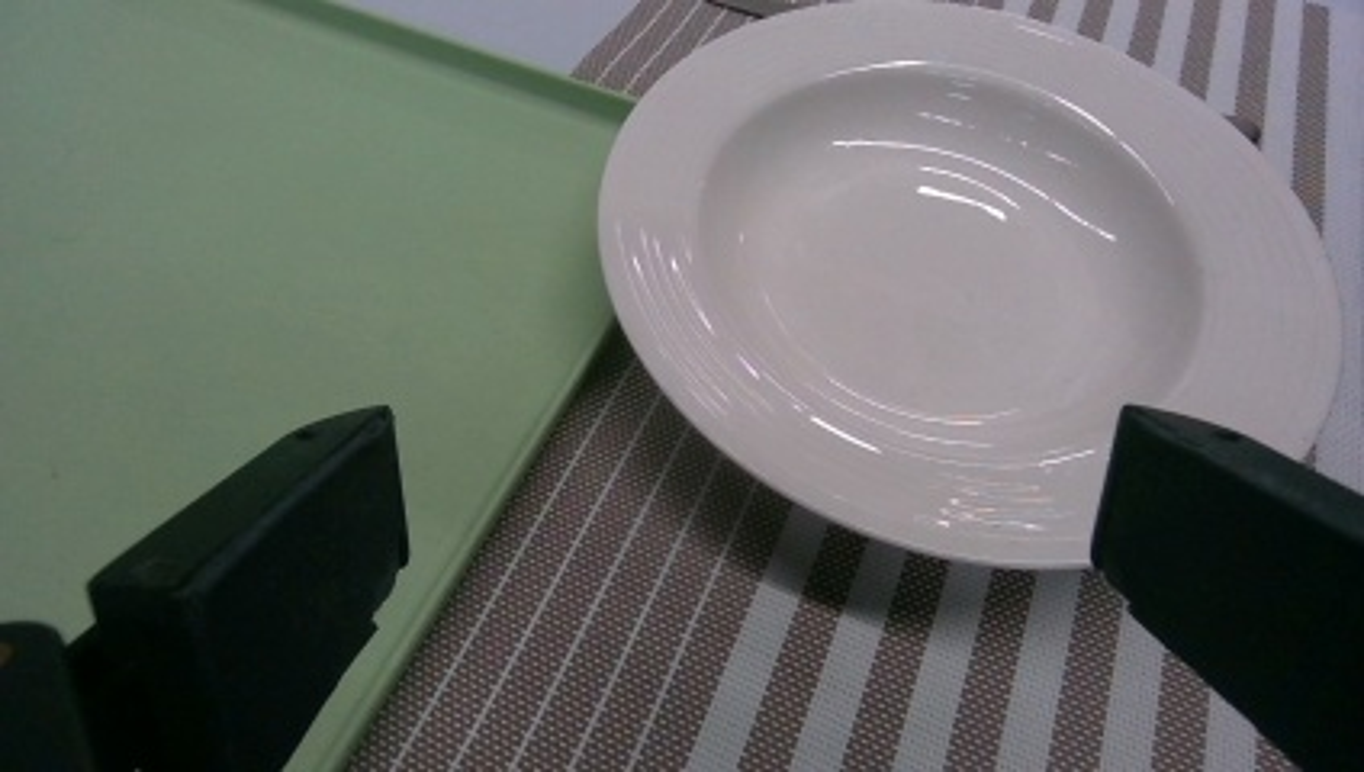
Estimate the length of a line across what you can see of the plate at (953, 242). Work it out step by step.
True size ≈ 20.9 cm
Opposite edges: (610, 165), (1328, 404)
Apparent size = √((1328 - 610)² + (404 - 165)²) = 757 px
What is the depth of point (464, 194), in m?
0.256
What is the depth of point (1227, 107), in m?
0.289
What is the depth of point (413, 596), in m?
0.182
